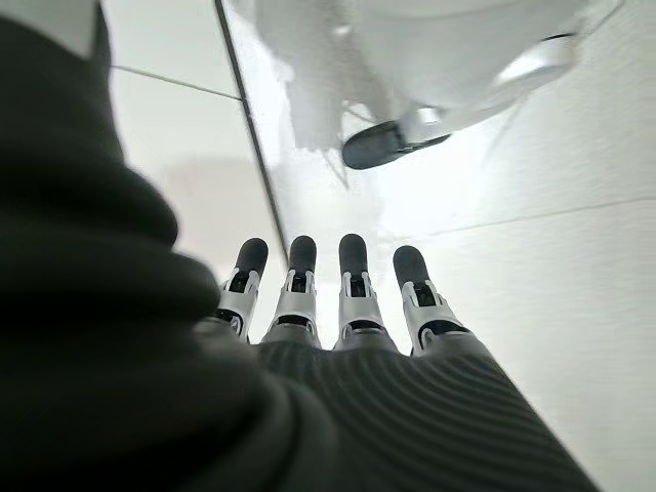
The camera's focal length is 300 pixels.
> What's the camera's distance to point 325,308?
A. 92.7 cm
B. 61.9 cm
B
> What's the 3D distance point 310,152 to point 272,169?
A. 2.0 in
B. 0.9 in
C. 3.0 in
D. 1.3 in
C
